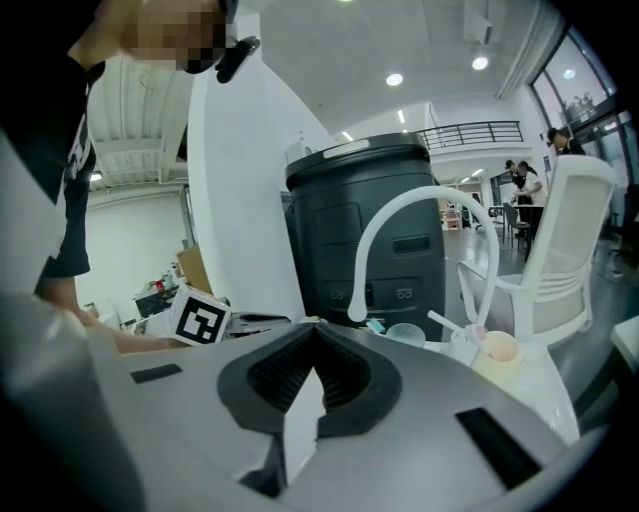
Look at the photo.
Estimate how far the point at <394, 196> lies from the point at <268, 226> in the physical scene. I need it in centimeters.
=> 39.2 centimeters
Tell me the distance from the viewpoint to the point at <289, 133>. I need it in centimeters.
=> 172.3 centimeters
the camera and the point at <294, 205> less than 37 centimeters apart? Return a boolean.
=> false
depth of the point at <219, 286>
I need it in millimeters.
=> 382 millimeters
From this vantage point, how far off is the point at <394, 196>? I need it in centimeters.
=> 40.3 centimeters
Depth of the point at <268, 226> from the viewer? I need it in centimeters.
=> 44.2 centimeters
